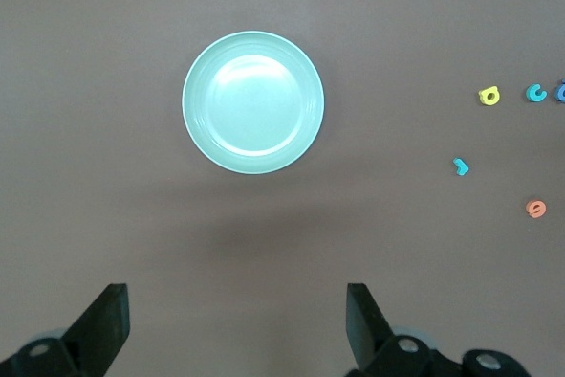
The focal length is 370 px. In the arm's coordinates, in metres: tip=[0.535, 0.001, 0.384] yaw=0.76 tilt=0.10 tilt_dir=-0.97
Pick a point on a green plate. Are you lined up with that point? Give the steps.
Green plate: pixel (253, 104)
Spot straight below the gripper: (258, 146)
Offset right in the image ≈ -0.006 m
Offset up in the image ≈ 0.060 m
Image right, in the arm's axes = (cos(yaw), sin(yaw)) = (cos(0.76), sin(0.76)) = (0.725, 0.689)
Image up, in the arm's axes = (-sin(yaw), cos(yaw)) = (-0.689, 0.725)
Move = offset right × image right + offset up × image up = -0.006 × (0.725, 0.689) + 0.060 × (-0.689, 0.725) = (-0.046, 0.039) m
Goal = tip + move = (0.535, 0.001) + (-0.046, 0.039) = (0.489, 0.040) m
Length of the move = √((-0.046)² + 0.039²) = 0.060 m
Lined up (within 0.02 m)? 0.060 ≥ 0.02, so no
